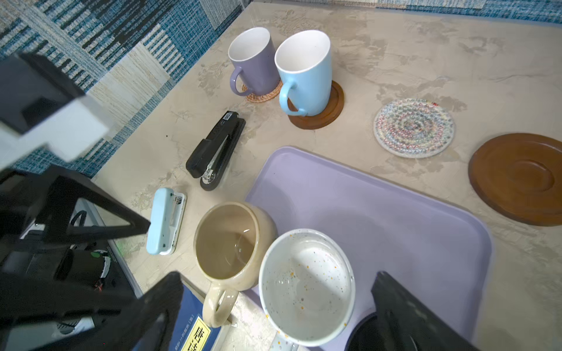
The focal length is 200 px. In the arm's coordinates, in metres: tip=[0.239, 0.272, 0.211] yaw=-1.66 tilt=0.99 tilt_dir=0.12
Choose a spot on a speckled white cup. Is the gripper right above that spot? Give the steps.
Speckled white cup: at (307, 280)
Going straight down, the gripper lands at: (319, 286)
Error right in the picture ≈ -0.015 m
Error up in the picture ≈ 0.006 m
Picture right, in the arm's axes = (cos(yaw), sin(yaw)) = (cos(-1.66), sin(-1.66)) = (-0.089, -0.996)
Picture up, in the arm's axes = (-sin(yaw), cos(yaw)) = (0.996, -0.089)
Move = error right · picture right + error up · picture up = -0.015 · (-0.089, -0.996) + 0.006 · (0.996, -0.089) = (0.007, 0.014) m
Goal = tip + move = (0.239, 0.272) + (0.007, 0.014) = (0.246, 0.286) m
Distance to move = √(0.007² + 0.014²) = 0.016 m
Lined up (within 0.02 m)? 0.016 < 0.02, so yes
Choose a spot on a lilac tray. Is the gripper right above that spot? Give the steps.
Lilac tray: at (401, 233)
Going straight down, the gripper lands at: (319, 286)
Error right in the picture ≈ 0.109 m
Error up in the picture ≈ 0.056 m
Picture right, in the arm's axes = (cos(yaw), sin(yaw)) = (cos(-1.66), sin(-1.66)) = (-0.089, -0.996)
Picture up, in the arm's axes = (-sin(yaw), cos(yaw)) = (0.996, -0.089)
Move = error right · picture right + error up · picture up = 0.109 · (-0.089, -0.996) + 0.056 · (0.996, -0.089) = (0.046, -0.114) m
Goal = tip + move = (0.239, 0.272) + (0.046, -0.114) = (0.285, 0.158) m
Distance to move = √(0.046² + (-0.114)²) = 0.123 m
Lined up (within 0.02 m)? 0.123 ≥ 0.02, so no
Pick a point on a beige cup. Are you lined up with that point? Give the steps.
Beige cup: at (237, 232)
Going straight down, the gripper lands at: (319, 286)
Error right in the picture ≈ -0.114 m
Error up in the picture ≈ 0.068 m
Picture right, in the arm's axes = (cos(yaw), sin(yaw)) = (cos(-1.66), sin(-1.66)) = (-0.089, -0.996)
Picture up, in the arm's axes = (-sin(yaw), cos(yaw)) = (0.996, -0.089)
Move = error right · picture right + error up · picture up = -0.114 · (-0.089, -0.996) + 0.068 · (0.996, -0.089) = (0.078, 0.107) m
Goal = tip + move = (0.239, 0.272) + (0.078, 0.107) = (0.317, 0.379) m
Distance to move = √(0.078² + 0.107²) = 0.132 m
Lined up (within 0.02 m)? 0.132 ≥ 0.02, so no
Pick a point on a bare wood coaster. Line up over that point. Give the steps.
Bare wood coaster: at (307, 122)
Going straight down, the gripper lands at: (319, 286)
Error right in the picture ≈ 0.005 m (as if seen from straight overhead; perspective puts the point's pixel left of the landing spot)
Error up in the picture ≈ 0.248 m
Picture right, in the arm's axes = (cos(yaw), sin(yaw)) = (cos(-1.66), sin(-1.66)) = (-0.089, -0.996)
Picture up, in the arm's axes = (-sin(yaw), cos(yaw)) = (0.996, -0.089)
Move = error right · picture right + error up · picture up = 0.005 · (-0.089, -0.996) + 0.248 · (0.996, -0.089) = (0.247, -0.027) m
Goal = tip + move = (0.239, 0.272) + (0.247, -0.027) = (0.486, 0.245) m
Distance to move = √(0.247² + (-0.027)²) = 0.248 m
Lined up before the move (within 0.02 m)? 0.248 ≥ 0.02, so no
